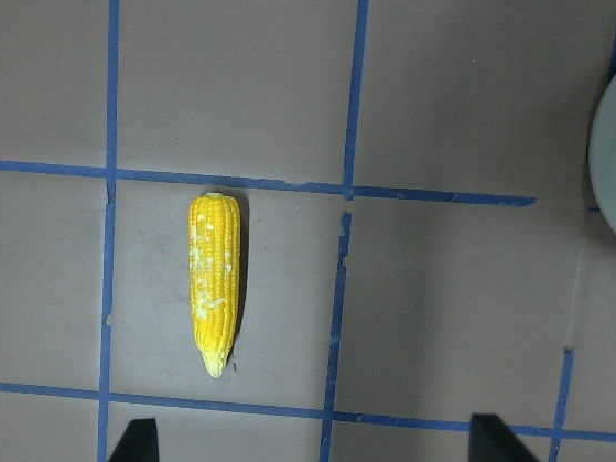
1. How much should the claw move across and up or down to aim at the corn at (x=214, y=215)? (in centimetres)
Roughly 6.5 cm left and 5.1 cm up.
2. find the forward offset of the corn at (x=214, y=215) from the fingertips along the gripper's pointing direction
(in centimetres)
That'd be 32.7 cm.
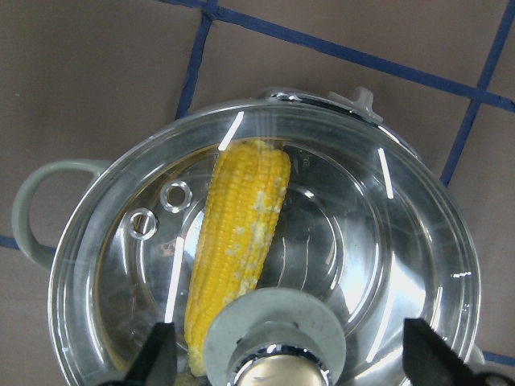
3. How much should the claw move across and up or down to aim at the corn at (x=251, y=174)? (in centimetres)
Roughly 1.7 cm left and 6.3 cm up.
4. find the forward offset of the corn at (x=251, y=174) from the fingertips along the gripper's pointing direction
(in centimetres)
That'd be 7.9 cm.
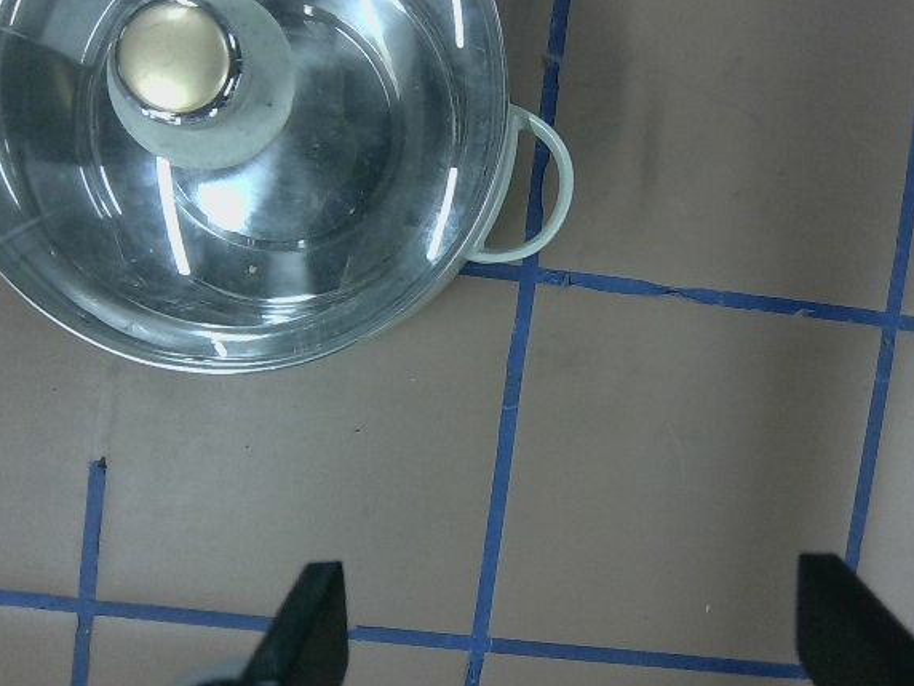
5. How much should the claw move across and up or down to aim at the pot at (x=258, y=120)? (in centimetres)
Roughly 10.8 cm left and 11.7 cm up.
6. find the forward offset of the pot at (x=258, y=120) from the fingertips along the gripper's pointing direction
(in centimetres)
That'd be 13.0 cm.
